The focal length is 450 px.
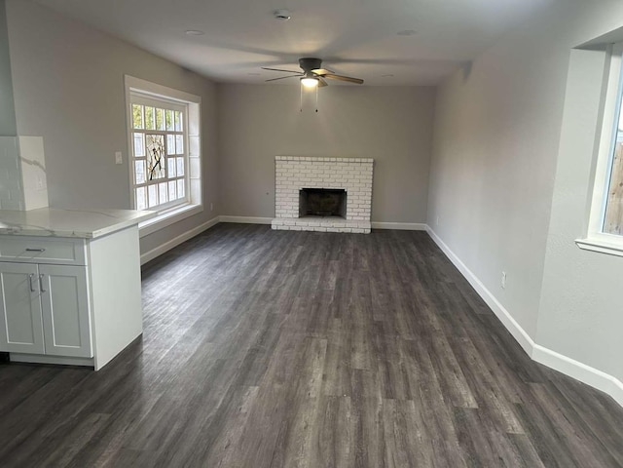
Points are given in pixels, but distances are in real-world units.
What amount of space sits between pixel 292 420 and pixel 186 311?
1779 millimetres

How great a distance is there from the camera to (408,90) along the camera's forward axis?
24.2 feet

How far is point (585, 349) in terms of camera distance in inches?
110

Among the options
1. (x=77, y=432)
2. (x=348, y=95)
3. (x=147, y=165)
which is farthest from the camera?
(x=348, y=95)

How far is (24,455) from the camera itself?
6.61 ft

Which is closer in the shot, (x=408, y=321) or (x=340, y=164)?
(x=408, y=321)

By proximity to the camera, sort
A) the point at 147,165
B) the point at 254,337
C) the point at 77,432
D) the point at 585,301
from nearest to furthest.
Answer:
the point at 77,432, the point at 585,301, the point at 254,337, the point at 147,165

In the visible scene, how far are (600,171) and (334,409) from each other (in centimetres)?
212

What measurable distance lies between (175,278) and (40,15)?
2.57 metres

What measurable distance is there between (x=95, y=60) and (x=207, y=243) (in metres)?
2.90

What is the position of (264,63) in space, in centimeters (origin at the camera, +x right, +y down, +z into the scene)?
(-59, -213, 560)

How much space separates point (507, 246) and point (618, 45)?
1.63 m

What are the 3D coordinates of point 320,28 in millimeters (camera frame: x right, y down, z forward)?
(79, -1759, 3832)

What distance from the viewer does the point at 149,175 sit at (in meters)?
5.70

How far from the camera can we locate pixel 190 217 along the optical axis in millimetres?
6656

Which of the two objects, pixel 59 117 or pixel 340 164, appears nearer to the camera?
pixel 59 117

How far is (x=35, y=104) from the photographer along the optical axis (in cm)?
336

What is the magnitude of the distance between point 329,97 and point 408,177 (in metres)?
1.91

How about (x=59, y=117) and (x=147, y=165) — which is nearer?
(x=59, y=117)

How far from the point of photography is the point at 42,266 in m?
2.67

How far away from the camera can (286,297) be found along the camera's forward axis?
4199mm

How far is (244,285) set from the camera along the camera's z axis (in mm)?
4539

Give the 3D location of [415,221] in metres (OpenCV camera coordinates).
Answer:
(1.82, -0.21, 7.84)
